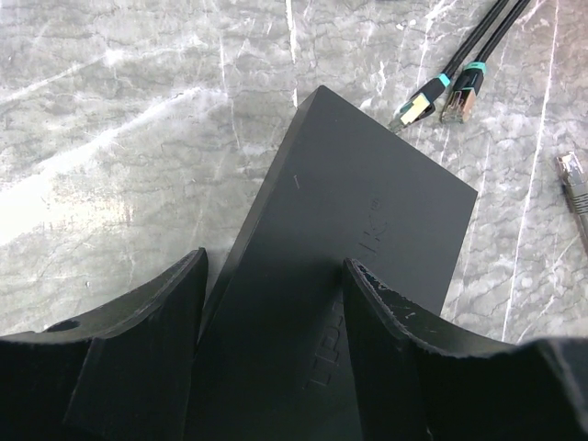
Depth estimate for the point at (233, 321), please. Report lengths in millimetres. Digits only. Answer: 133
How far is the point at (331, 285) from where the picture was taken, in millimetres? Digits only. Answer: 149
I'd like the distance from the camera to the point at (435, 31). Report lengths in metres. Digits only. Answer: 0.217
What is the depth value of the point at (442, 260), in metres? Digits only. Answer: 0.172
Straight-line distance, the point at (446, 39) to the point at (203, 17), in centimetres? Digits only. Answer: 14.8
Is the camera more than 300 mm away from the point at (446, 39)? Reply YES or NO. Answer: NO
